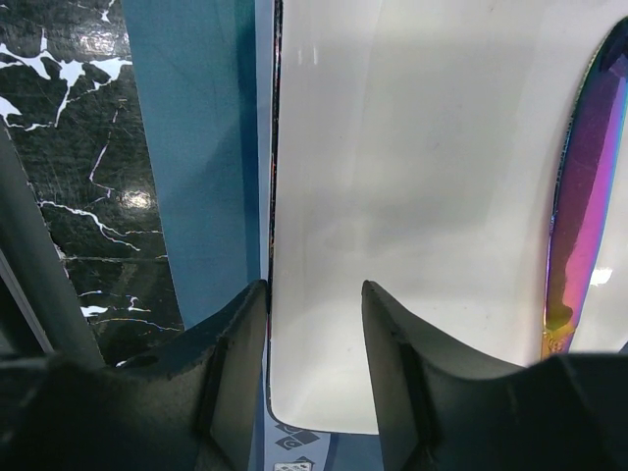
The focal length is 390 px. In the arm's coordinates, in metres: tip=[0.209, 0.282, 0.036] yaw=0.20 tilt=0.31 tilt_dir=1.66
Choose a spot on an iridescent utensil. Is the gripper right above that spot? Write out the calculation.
Iridescent utensil: at (594, 132)
Where the gripper would land: (312, 269)
Offset right in the image ~ 0.097 m
Offset up in the image ~ 0.057 m
Image right, in the arm's axes = (cos(yaw), sin(yaw)) = (cos(0.20), sin(0.20)) = (0.980, 0.199)
Image up, in the arm's axes = (-sin(yaw), cos(yaw)) = (-0.199, 0.980)
Move = offset right * image right + offset up * image up = 0.097 * (0.980, 0.199) + 0.057 * (-0.199, 0.980) = (0.084, 0.075) m
Goal = tip + move = (0.209, 0.282) + (0.084, 0.075) = (0.293, 0.357) m
Distance to move = sqrt(0.084**2 + 0.075**2) = 0.113 m
Lined up (within 0.02 m)? 0.113 >= 0.02, so no
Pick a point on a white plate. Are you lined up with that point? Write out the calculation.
White plate: at (424, 110)
Where the gripper would land: (312, 269)
Offset right in the image ~ 0.038 m
Offset up in the image ~ 0.065 m
Image right, in the arm's axes = (cos(yaw), sin(yaw)) = (cos(0.20), sin(0.20)) = (0.980, 0.199)
Image up, in the arm's axes = (-sin(yaw), cos(yaw)) = (-0.199, 0.980)
Move = offset right * image right + offset up * image up = 0.038 * (0.980, 0.199) + 0.065 * (-0.199, 0.980) = (0.024, 0.071) m
Goal = tip + move = (0.209, 0.282) + (0.024, 0.071) = (0.233, 0.353) m
Distance to move = sqrt(0.024**2 + 0.071**2) = 0.075 m
Lined up (within 0.02 m)? 0.075 >= 0.02, so no
